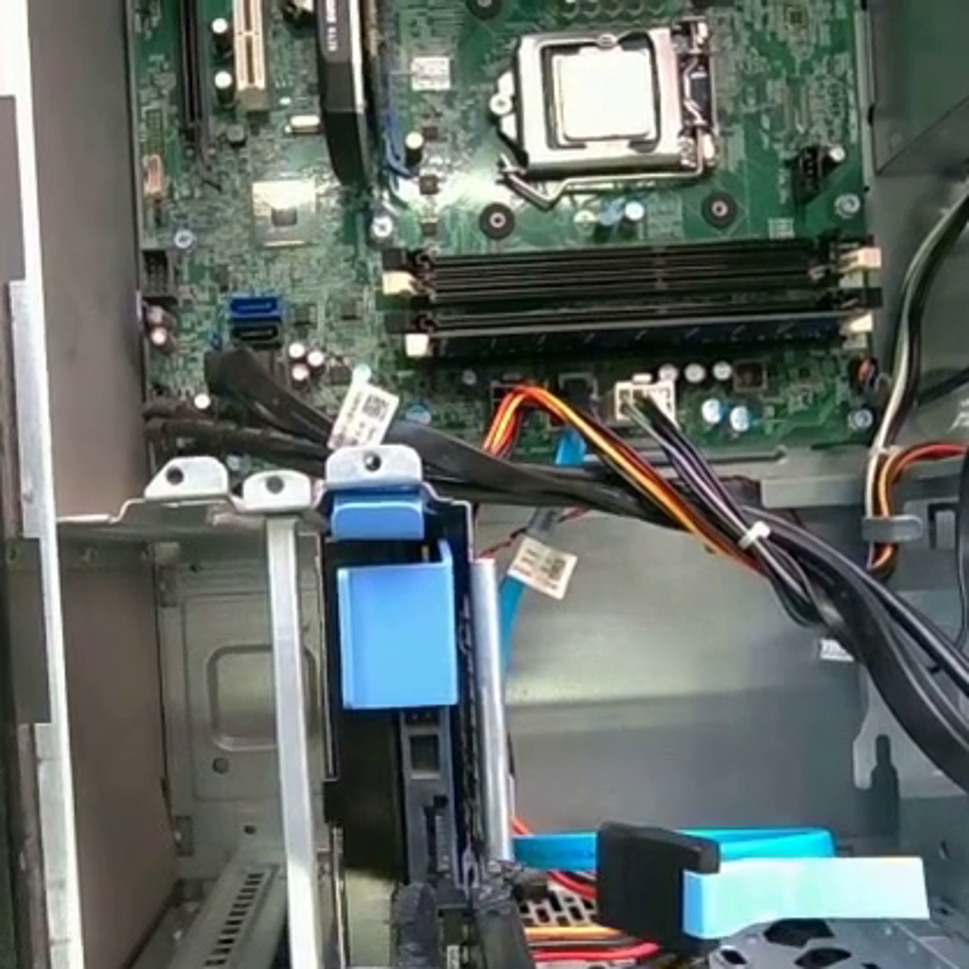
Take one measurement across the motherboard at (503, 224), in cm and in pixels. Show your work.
Real span ≈ 24.3 cm
Edge pixels: (142, 224), (865, 224)
Apparent span = 865 − 142 = 723 px
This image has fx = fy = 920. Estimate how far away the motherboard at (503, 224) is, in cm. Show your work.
Distance from the camera = focal length × real span / apparent span = 920 × 24.3 / 723 = 30.9 cm
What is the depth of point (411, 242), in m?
0.31
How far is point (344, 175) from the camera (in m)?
0.29
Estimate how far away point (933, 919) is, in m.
0.28
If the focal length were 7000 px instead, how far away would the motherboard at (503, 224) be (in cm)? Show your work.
Distance from the camera = focal length × real span / apparent span = 7000 × 24.3 / 723 = 235.3 cm
